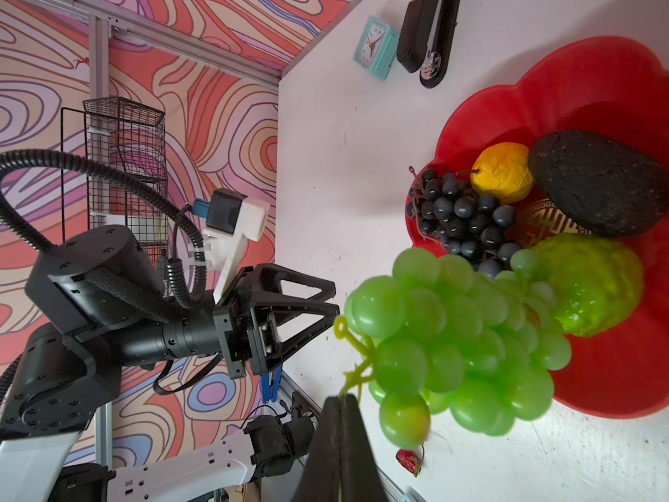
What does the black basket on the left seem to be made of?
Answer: Metal wire
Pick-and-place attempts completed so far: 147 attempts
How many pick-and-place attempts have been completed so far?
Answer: 147 attempts
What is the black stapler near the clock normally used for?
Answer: It is used to fasten sheets of paper together with staples.
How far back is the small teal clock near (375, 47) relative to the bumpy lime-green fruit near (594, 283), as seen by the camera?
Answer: 8.7 inches
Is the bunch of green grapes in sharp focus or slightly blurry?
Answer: Slightly blurry
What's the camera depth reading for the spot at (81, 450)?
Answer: 24.4 inches
